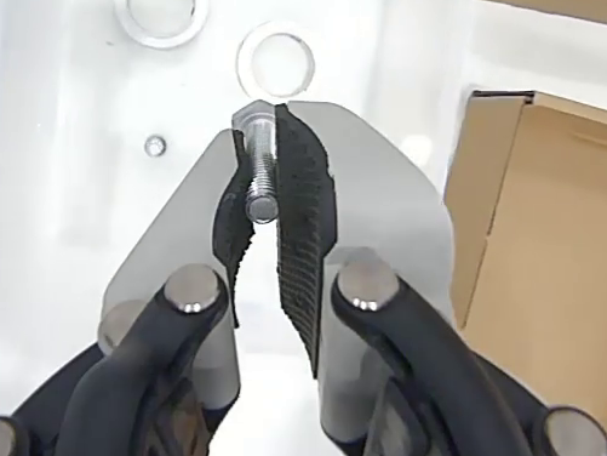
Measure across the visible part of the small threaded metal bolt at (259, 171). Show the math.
Physical size ≈ 2.6 cm
Endpoints: (251, 104), (266, 222)
Size in pixels = √((266 − 251)² + (222 − 104)²) = 119 px
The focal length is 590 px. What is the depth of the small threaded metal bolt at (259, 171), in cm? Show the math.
Depth = focal length × physical size / size in pixels = 590 × 2.6 / 119 = 12.9 cm
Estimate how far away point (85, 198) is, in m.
0.323
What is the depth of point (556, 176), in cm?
37.4
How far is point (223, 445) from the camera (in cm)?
35.5
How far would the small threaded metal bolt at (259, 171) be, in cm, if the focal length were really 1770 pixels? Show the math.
Depth = focal length × physical size / size in pixels = 1770 × 2.6 / 119 = 38.7 cm
